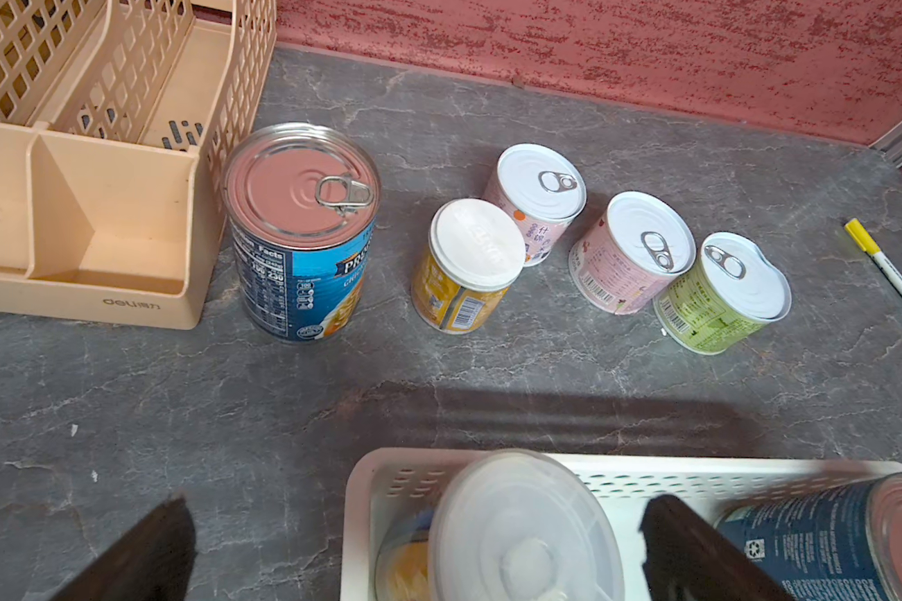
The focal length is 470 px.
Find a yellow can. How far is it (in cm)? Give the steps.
Location: (471, 266)
Endpoints: (447, 333), (491, 203)
Size in pixels = √((491 - 447)² + (333 - 203)²) = 137 px
Real size ≈ 9.3 cm
Distance = focal length · real size / size in pixels = 470 · 9.3 / 137 = 31.9 cm
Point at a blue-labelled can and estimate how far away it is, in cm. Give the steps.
Location: (299, 179)
Endpoints: (272, 333), (314, 125)
Size in pixels = √((314 - 272)² + (333 - 125)²) = 212 px
Real size ≈ 12.6 cm
Distance = focal length · real size / size in pixels = 470 · 12.6 / 212 = 27.9 cm
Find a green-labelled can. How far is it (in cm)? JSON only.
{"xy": [734, 295], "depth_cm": 35.3}
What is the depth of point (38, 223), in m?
0.263
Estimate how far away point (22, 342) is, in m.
0.286
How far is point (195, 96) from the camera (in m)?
0.421
